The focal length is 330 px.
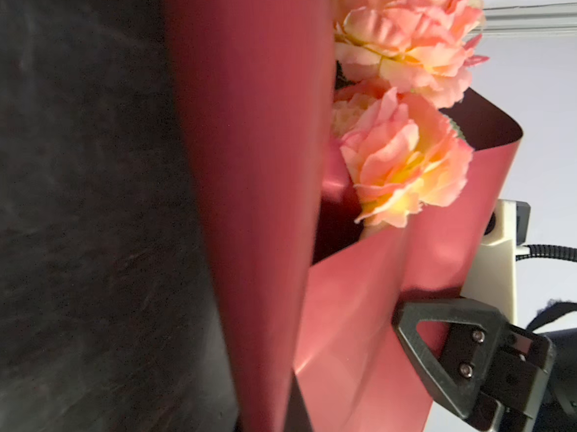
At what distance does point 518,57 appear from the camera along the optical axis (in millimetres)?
643

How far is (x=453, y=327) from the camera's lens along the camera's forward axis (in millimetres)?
222

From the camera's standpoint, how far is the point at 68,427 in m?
0.10

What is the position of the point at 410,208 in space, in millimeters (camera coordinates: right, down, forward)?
(48, -3, 137)

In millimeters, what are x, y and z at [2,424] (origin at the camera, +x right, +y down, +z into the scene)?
(-77, 52, 86)

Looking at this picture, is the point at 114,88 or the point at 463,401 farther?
the point at 463,401

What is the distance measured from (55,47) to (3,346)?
7.3cm

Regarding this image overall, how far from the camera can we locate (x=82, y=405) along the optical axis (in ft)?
0.35

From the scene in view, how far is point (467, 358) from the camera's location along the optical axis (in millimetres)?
213

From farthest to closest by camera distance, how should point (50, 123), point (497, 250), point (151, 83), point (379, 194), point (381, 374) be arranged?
point (497, 250) → point (381, 374) → point (379, 194) → point (151, 83) → point (50, 123)

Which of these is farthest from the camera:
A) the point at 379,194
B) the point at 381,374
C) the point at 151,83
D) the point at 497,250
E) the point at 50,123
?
the point at 497,250

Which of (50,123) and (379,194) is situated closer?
(50,123)

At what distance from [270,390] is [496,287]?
0.749 feet

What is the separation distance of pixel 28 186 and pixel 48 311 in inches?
1.35

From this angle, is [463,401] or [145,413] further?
[463,401]

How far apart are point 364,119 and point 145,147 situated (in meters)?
0.08

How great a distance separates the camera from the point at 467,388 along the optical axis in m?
0.21

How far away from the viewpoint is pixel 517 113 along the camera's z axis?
2.135 ft

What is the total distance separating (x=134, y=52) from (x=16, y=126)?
0.132ft

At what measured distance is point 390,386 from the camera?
0.639 feet

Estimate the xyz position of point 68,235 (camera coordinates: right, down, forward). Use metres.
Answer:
(-0.063, 0.005, 0.091)

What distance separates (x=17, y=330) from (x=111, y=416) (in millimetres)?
54

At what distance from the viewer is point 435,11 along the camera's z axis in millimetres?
125
